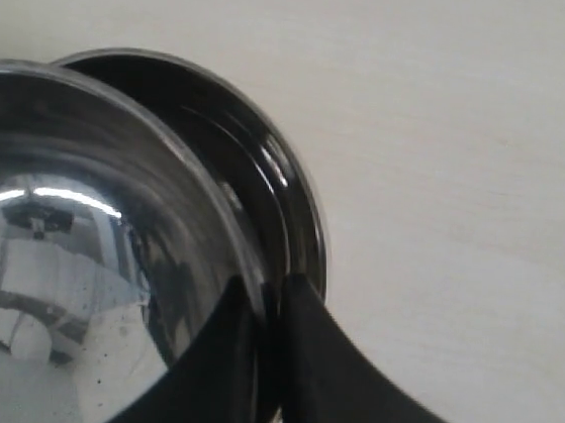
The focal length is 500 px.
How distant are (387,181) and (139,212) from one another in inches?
3.86

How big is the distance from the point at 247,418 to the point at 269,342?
0.046 m

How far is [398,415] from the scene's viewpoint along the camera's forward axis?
2.62 inches

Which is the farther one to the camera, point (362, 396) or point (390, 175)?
point (390, 175)

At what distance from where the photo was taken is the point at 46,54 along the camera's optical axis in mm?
227

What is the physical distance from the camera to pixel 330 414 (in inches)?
2.61

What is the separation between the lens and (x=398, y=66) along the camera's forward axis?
0.194 meters

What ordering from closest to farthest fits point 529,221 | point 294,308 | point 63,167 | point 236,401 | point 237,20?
1. point 236,401
2. point 294,308
3. point 63,167
4. point 529,221
5. point 237,20

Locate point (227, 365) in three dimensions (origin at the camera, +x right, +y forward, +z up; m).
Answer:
(-0.009, 0.079, -0.024)

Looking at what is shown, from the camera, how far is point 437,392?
0.638ft

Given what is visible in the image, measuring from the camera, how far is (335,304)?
0.202 m

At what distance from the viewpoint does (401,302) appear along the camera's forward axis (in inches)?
7.74

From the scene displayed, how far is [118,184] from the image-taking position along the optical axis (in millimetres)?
144

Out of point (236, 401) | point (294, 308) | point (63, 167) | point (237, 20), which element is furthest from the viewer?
point (237, 20)

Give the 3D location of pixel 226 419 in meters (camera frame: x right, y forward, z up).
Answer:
(-0.007, 0.065, -0.026)

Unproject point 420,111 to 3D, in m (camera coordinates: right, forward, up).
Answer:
(0.054, 0.193, 0.039)

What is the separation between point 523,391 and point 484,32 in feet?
0.435

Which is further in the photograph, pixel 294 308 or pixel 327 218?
pixel 327 218

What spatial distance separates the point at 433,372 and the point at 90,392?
0.401 feet

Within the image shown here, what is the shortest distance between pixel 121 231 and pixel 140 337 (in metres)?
0.031

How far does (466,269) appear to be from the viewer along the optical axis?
191 mm

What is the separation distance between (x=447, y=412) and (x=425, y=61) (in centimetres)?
13.3

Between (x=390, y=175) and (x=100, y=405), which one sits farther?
(x=390, y=175)
